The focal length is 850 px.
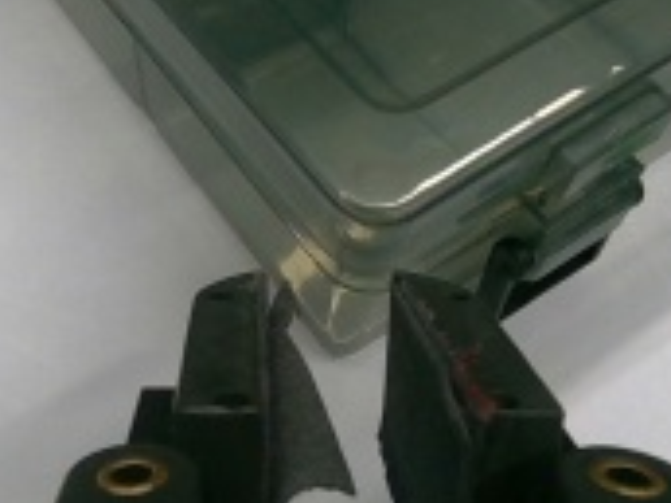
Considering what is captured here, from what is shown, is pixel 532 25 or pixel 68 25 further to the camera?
pixel 68 25

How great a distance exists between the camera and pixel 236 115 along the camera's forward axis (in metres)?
0.121

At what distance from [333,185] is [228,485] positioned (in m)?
0.049

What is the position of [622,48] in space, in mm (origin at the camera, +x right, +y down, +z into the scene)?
(40, -28, 126)

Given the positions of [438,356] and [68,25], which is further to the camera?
[68,25]

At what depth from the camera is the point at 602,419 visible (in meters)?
0.149

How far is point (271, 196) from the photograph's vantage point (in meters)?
0.124

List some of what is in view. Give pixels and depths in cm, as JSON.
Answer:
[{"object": "box", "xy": [434, 13], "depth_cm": 13.0}]

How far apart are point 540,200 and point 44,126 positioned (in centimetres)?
9.9

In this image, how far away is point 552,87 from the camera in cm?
12.2

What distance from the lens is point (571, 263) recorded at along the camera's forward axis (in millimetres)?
151

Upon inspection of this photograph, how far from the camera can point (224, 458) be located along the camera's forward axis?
0.074 m

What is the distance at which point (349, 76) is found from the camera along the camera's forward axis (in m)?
0.122

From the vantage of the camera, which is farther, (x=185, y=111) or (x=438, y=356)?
(x=185, y=111)

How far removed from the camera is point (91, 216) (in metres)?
0.158

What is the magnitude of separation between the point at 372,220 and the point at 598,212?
4.4 cm

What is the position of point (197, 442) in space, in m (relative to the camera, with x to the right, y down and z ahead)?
(-0.012, 0.017, 0.074)
